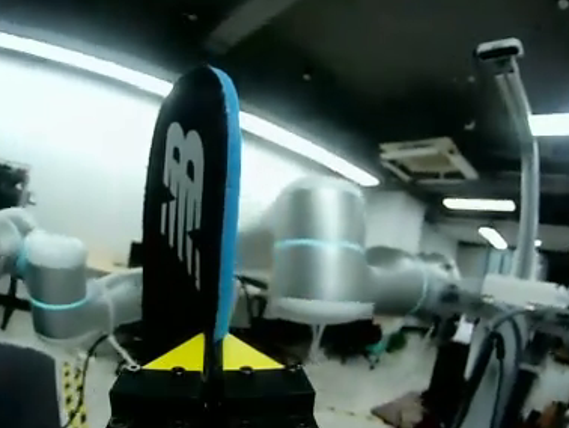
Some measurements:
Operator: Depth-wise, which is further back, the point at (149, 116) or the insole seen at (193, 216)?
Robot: point at (149, 116)
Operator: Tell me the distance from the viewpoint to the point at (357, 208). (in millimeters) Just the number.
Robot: 394
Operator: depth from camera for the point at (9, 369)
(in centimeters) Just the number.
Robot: 48.8
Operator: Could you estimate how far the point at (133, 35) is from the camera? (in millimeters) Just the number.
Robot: 2489
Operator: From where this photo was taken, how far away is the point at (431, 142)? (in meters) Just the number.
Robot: 3.095
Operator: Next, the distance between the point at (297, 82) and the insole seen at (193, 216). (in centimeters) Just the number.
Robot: 389.8
